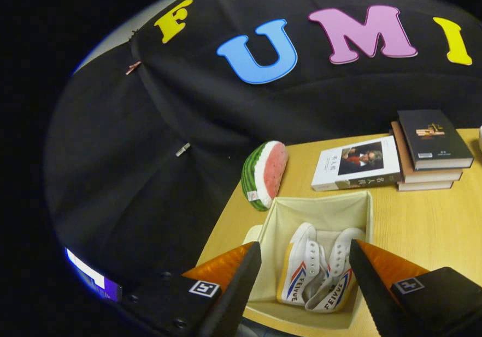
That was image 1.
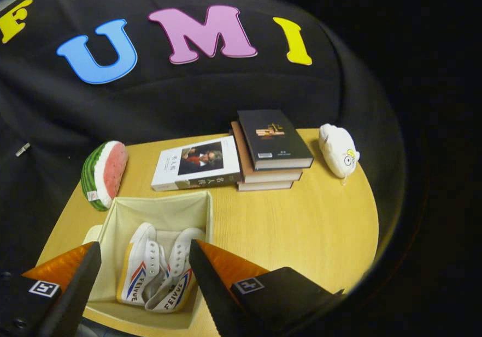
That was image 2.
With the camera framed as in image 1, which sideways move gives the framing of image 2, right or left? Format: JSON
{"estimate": "right"}
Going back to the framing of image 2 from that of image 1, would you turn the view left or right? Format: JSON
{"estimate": "right"}
